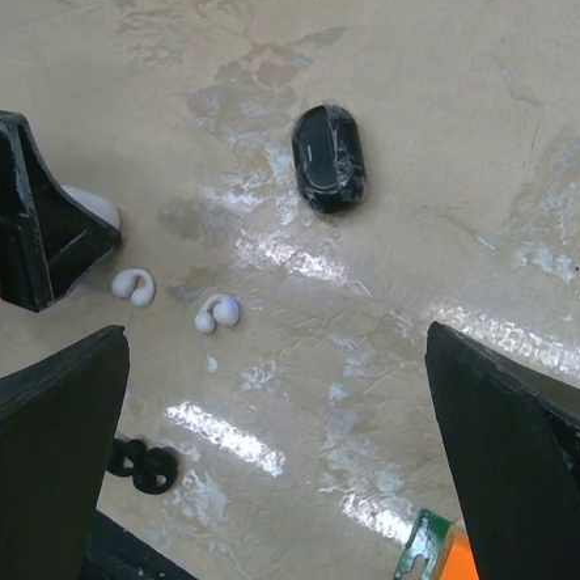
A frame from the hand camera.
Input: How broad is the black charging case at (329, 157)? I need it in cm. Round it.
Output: About 4 cm
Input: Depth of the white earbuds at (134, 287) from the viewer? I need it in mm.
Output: About 331 mm
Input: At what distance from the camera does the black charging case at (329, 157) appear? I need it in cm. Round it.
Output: About 28 cm
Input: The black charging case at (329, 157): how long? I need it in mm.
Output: About 64 mm
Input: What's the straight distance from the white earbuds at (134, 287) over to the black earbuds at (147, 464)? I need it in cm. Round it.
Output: About 11 cm
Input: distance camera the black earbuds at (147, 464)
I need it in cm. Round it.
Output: About 29 cm
